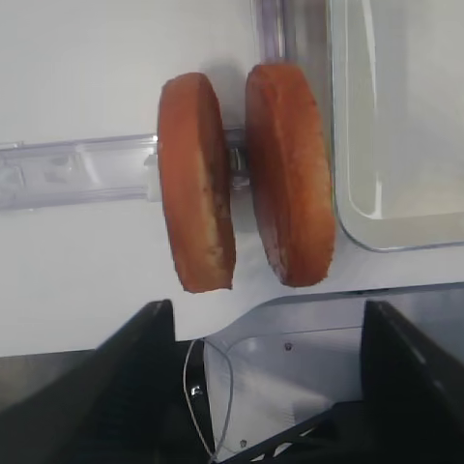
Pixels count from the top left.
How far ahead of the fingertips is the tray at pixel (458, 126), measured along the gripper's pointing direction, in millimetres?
157
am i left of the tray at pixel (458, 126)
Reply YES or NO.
YES
